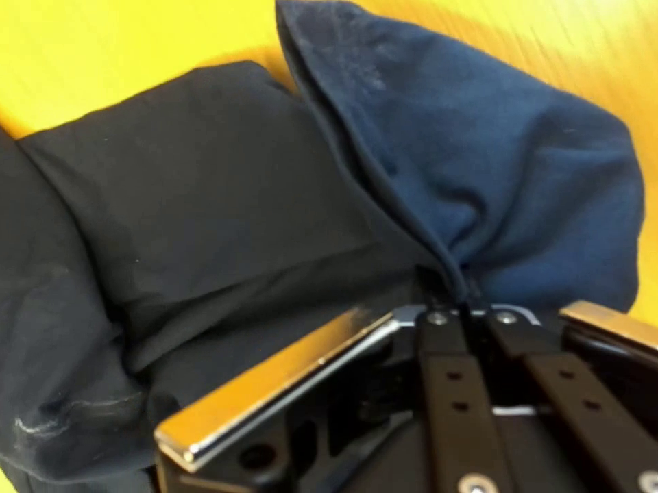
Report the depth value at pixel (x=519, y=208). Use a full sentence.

Relative to the camera, pixel (x=519, y=208) sits at a depth of 170 mm.

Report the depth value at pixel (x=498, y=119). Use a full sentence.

Relative to the camera, pixel (x=498, y=119) sits at a depth of 171 mm.

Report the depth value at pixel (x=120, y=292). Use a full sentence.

Relative to the camera, pixel (x=120, y=292) sits at a depth of 244 mm.

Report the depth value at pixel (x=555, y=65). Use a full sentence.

Relative to the camera, pixel (x=555, y=65) sits at a depth of 200 mm.

